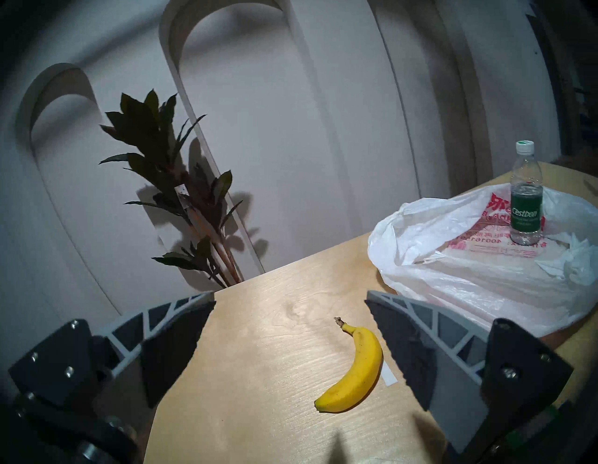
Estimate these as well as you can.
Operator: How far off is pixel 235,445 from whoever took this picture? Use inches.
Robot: Approximately 9.4in.
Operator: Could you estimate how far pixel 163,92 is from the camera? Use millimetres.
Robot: The camera is 1172mm from pixel 163,92.
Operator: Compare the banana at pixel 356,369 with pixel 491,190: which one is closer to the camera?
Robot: Going with the banana at pixel 356,369.
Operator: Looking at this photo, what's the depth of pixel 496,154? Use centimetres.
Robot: Roughly 164.1cm.
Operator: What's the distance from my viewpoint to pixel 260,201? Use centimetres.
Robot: It's roughly 165.5cm from the lens.
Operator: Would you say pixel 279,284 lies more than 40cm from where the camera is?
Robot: Yes.
